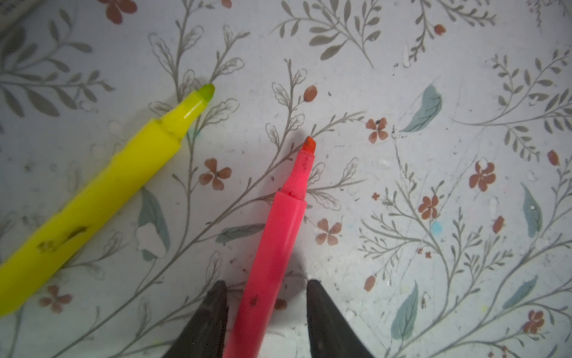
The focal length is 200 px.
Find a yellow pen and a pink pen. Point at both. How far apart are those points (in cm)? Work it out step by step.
Yellow pen: pixel (107, 191), depth ≈ 7.7 cm
Pink pen: pixel (279, 236), depth ≈ 8.5 cm
Gap in the image plane ≈ 6.8 cm
Depth gap = 8.5 - 7.7 = 0.8 cm
Distance = sqrt(gap in the image plane^2 + depth gap^2) = sqrt(6.8^2 + 0.8^2) = 6.8 cm
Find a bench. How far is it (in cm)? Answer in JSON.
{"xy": [434, 93], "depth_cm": 10.4}
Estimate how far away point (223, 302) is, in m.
0.084
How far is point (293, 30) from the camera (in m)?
0.093
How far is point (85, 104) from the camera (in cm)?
8.5
